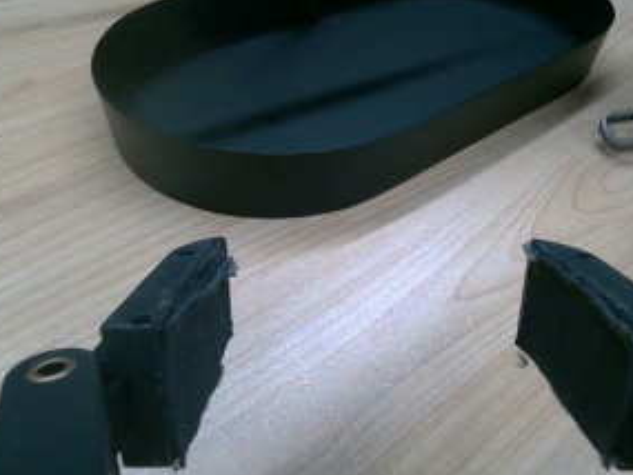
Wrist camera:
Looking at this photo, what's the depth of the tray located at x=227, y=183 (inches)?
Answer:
6.9 in
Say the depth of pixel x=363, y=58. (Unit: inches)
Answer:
10.7 in
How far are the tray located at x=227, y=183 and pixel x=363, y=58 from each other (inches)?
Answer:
5.5 in
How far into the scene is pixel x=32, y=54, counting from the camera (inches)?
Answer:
10.3 in
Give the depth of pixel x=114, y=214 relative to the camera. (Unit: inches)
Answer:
7.2 in
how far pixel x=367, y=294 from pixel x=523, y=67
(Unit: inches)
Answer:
7.6 in
